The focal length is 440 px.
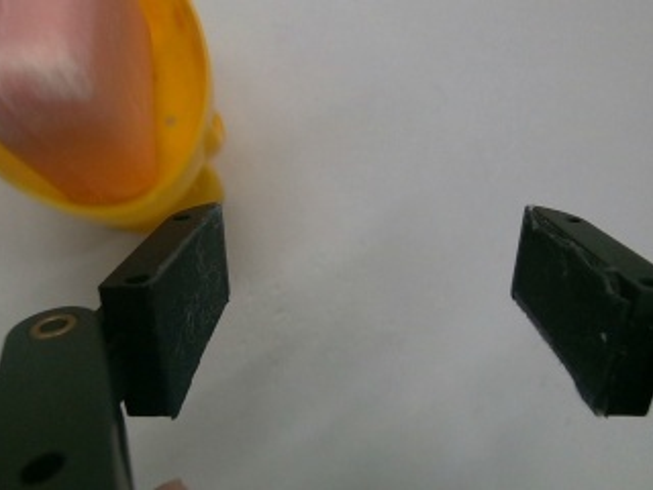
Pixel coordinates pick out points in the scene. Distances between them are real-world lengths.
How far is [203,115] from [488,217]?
12.5 centimetres

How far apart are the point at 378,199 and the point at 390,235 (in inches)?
0.71

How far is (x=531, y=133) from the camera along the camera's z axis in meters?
0.215

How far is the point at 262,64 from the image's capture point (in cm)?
22.1

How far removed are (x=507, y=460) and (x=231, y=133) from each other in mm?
171

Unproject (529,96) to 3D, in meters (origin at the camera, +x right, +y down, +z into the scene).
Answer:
(0.106, -0.077, 0.227)

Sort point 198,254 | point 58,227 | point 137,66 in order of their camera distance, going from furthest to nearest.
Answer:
point 58,227, point 137,66, point 198,254

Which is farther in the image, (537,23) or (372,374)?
(537,23)

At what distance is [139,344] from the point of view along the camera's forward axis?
8.0cm

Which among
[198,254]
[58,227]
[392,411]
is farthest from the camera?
[58,227]

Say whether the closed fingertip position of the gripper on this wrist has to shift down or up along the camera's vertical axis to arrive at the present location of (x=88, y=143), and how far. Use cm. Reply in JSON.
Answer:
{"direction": "up", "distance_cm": 2.1}

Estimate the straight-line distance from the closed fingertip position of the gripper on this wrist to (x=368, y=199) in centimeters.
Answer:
8.5

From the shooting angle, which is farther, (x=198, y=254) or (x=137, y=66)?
(x=137, y=66)

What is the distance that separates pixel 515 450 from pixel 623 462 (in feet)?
0.132

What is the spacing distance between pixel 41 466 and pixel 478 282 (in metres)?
0.156

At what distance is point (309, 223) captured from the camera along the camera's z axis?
18.3cm

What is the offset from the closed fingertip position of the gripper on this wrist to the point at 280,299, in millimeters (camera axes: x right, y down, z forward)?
(-26, 25, 61)

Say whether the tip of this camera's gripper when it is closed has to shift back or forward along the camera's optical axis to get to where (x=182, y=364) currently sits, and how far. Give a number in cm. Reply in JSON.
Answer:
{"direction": "back", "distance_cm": 1.9}

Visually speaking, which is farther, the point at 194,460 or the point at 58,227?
the point at 58,227

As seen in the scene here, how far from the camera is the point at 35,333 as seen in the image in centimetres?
7.4

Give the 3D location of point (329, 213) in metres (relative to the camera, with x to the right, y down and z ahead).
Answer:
(0.002, -0.013, 0.186)

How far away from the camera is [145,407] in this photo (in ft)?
0.272

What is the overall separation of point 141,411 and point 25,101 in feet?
0.241

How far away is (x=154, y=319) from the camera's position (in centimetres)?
7.8

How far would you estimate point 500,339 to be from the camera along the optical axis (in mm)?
167

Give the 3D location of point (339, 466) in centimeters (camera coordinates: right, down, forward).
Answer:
(0.5, 7.3, 14.6)

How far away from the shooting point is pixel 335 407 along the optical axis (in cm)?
15.3
